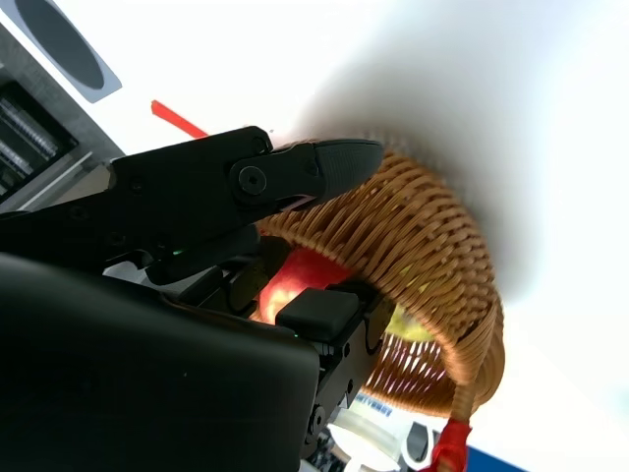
Out of point (x=465, y=154) and point (x=373, y=269), which one is the farther away? point (x=465, y=154)
what is distance of point (x=547, y=290) to the camera
Give it in centimetres. ~25 centimetres
please estimate depth for point (x=30, y=38)
Give it in centimetres. ~34 centimetres
Estimate the distance from the camera to point (x=557, y=108). Give it in centimetres. ~16 centimetres
what depth is point (x=577, y=117) at
Give it in centimetres. ~16 centimetres
What's the range from the camera to point (x=432, y=60) (centimetres)? ~17 centimetres
Point (x=547, y=290) and point (x=465, y=154): distance (centimetres)? ~12 centimetres
